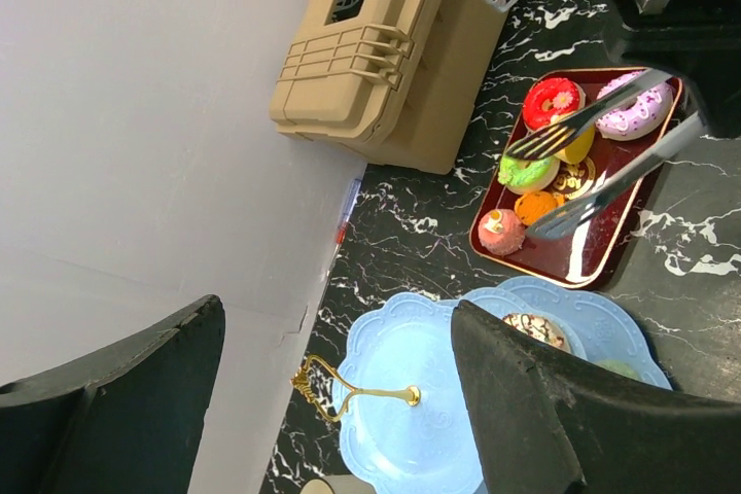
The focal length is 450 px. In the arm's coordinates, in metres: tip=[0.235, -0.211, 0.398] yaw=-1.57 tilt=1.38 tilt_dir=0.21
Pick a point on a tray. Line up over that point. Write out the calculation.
Tray: at (567, 259)
Going straight down, the gripper lands at: (659, 388)
Offset right in the image ~ -0.052 m
Offset up in the image ~ 0.139 m
Image right, in the arm's axes = (cos(yaw), sin(yaw)) = (cos(-1.57), sin(-1.57)) = (0.001, -1.000)
Image up, in the arm's axes = (-sin(yaw), cos(yaw)) = (1.000, 0.001)
Move = offset right * image right + offset up * image up = -0.052 * (0.001, -1.000) + 0.139 * (1.000, 0.001) = (0.139, 0.052) m
New position = tip + move = (0.235, -0.211) + (0.139, 0.052) = (0.374, -0.159) m
Length of the move = sqrt(0.139**2 + 0.052**2) = 0.148 m
Lined up already (within 0.02 m)? 0.148 >= 0.02, so no
